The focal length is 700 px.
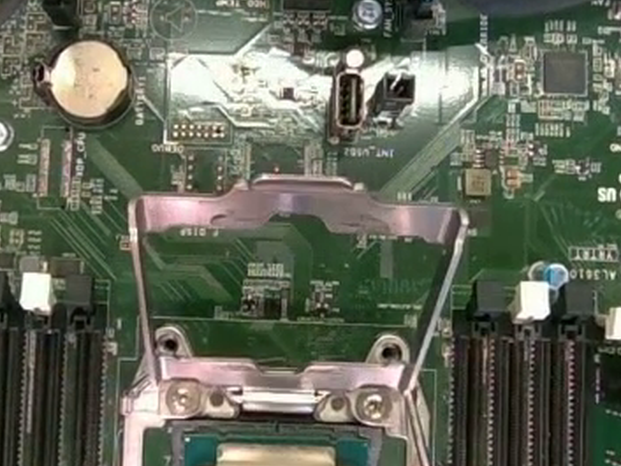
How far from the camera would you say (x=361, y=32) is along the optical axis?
18.6 cm

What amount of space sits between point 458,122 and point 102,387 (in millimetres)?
113

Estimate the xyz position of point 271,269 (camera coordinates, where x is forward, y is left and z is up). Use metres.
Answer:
(0.177, 0.010, -0.009)

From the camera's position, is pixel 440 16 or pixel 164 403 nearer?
pixel 164 403

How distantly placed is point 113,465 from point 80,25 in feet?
0.370

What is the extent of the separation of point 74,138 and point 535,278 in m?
0.122

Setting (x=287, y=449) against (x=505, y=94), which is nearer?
(x=287, y=449)

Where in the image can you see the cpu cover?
(296, 196)

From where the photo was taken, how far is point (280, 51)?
18.3 cm

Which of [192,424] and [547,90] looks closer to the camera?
[192,424]

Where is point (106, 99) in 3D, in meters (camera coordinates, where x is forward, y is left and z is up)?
(0.172, 0.051, 0.034)

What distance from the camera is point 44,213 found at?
17.3 centimetres

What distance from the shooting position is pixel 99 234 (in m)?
0.173

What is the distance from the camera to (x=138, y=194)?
0.176m

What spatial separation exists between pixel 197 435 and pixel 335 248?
0.057 meters

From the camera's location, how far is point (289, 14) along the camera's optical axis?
0.185 m

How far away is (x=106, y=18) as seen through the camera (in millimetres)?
180

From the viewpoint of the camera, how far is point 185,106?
0.179 metres
